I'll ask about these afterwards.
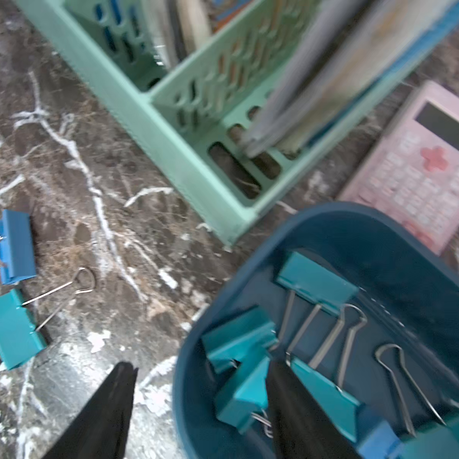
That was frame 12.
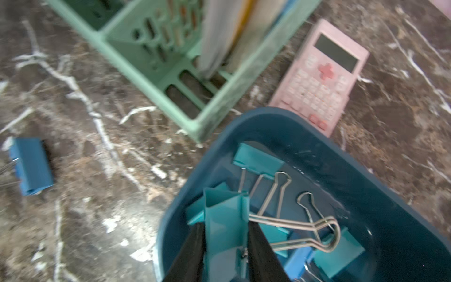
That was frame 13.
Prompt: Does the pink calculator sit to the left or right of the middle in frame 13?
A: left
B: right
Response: B

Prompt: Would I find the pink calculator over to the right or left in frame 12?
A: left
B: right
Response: B

